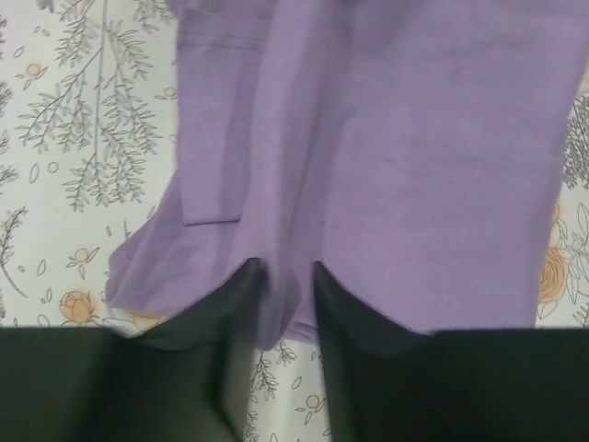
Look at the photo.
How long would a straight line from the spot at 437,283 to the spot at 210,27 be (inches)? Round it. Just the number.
8
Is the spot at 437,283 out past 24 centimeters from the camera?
No
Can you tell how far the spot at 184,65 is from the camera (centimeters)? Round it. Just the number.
20
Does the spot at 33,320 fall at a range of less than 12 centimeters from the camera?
No
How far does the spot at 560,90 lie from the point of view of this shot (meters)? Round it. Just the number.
0.18
